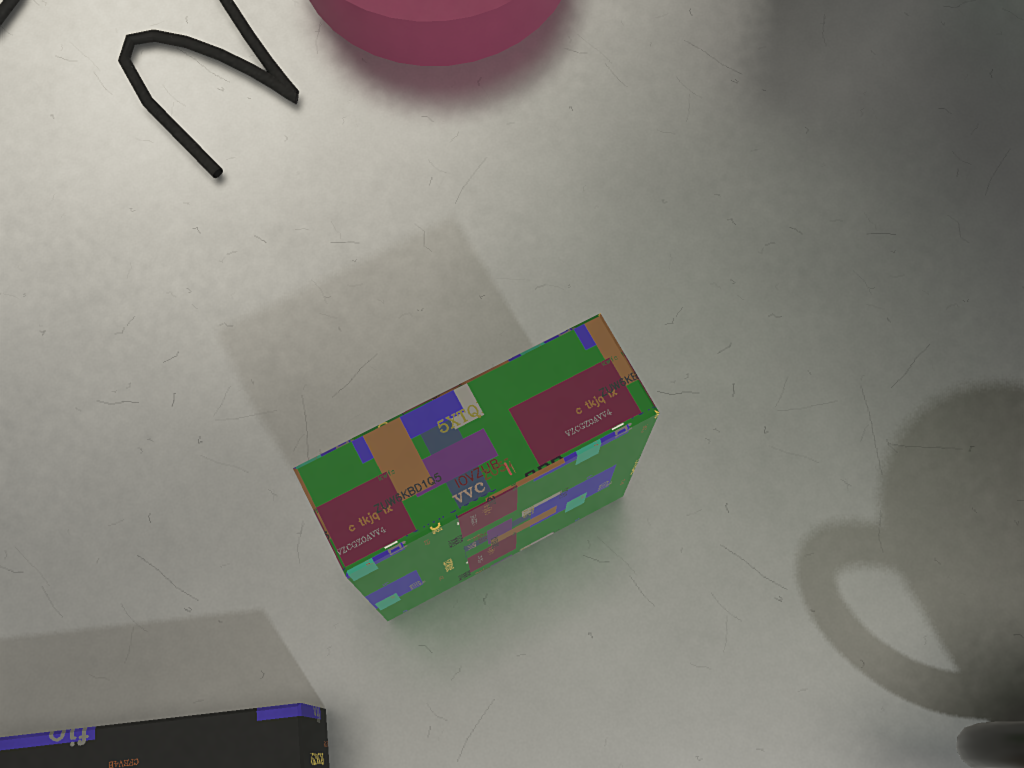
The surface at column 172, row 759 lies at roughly 27.3cm from the camera.
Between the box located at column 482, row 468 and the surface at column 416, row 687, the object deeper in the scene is the surface at column 416, row 687.
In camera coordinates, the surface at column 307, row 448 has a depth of 33.7cm.
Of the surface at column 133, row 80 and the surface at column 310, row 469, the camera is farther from the surface at column 133, row 80.
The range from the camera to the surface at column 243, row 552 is 32.8cm.
